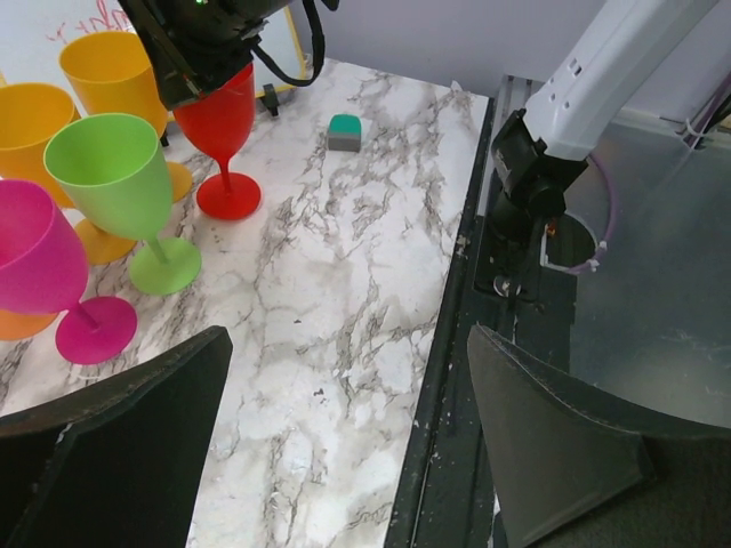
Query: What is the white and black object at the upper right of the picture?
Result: It is part of a robot arm.
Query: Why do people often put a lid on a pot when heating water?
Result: A lid keeps heat in, so the water boils sooner.
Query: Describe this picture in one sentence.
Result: Several brightly coloured plastic goblets stand on a marble-patterned surface, with black gripper fingers in the foreground and parts of robot arms nearby.
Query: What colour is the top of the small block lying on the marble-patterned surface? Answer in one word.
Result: Green
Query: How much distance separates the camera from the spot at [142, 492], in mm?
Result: 90 millimeters
